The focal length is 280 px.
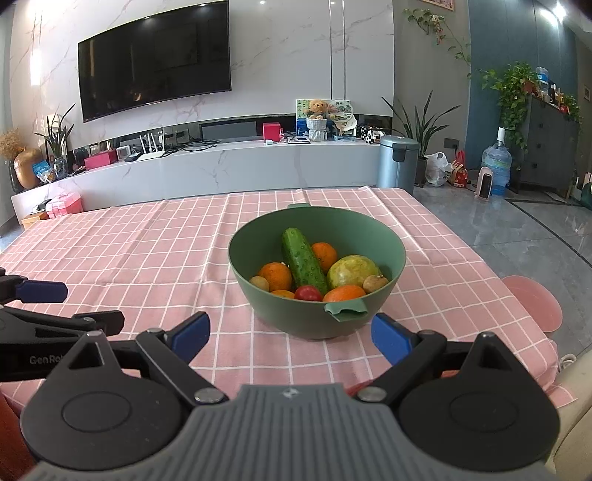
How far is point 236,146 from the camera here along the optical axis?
167.9 centimetres

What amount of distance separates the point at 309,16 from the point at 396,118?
999 millimetres

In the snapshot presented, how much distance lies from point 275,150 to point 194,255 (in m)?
1.389

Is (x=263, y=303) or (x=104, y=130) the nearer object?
(x=263, y=303)

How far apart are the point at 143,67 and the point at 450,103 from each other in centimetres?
233.1

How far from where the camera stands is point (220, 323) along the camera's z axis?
0.988 feet

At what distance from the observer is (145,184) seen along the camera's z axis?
1.675 m

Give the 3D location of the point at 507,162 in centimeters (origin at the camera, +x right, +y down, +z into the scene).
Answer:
(171.1, -69.0, 163.0)

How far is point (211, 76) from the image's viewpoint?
1.490m

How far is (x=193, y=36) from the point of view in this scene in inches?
51.64

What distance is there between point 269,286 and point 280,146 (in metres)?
1.509

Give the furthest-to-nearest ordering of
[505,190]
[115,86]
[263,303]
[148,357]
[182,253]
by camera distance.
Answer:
[505,190], [115,86], [182,253], [263,303], [148,357]

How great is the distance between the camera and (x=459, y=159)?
187.4 centimetres

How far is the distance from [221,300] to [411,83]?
2.147 metres

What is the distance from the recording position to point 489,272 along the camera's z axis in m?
0.358

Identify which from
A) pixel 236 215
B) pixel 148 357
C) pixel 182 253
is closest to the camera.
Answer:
pixel 148 357

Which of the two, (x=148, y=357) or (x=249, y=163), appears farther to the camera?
(x=249, y=163)

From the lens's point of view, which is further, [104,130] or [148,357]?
[104,130]

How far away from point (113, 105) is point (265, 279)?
2019 mm

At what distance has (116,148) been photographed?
1720 millimetres

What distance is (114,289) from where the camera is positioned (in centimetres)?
34.6

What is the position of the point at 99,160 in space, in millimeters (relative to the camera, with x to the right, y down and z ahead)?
(-1467, -681, 1647)

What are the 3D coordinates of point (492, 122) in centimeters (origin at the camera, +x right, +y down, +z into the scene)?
(179.2, -114.0, 180.6)
